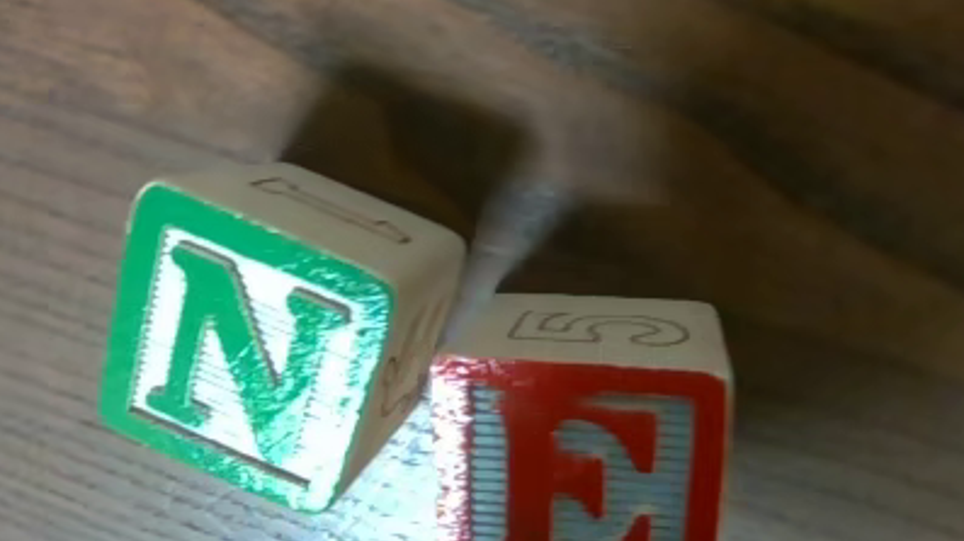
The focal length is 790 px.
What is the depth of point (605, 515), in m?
0.081
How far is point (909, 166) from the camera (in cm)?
9.3
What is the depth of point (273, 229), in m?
0.079
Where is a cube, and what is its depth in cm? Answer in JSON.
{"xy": [285, 297], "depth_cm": 8.1}
